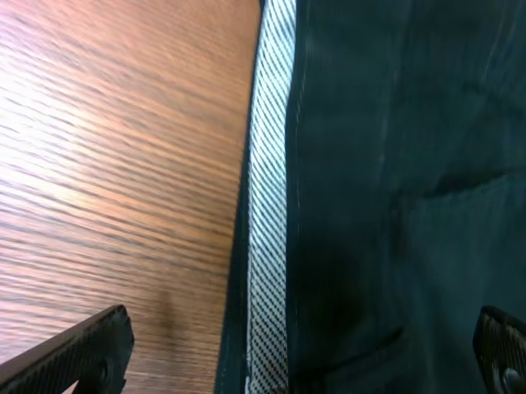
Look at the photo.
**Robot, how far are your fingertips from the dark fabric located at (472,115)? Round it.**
approximately 15 centimeters

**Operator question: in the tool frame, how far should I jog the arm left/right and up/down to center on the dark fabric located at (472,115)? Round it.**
right 9 centimeters / up 3 centimeters

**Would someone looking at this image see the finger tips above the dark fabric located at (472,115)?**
no

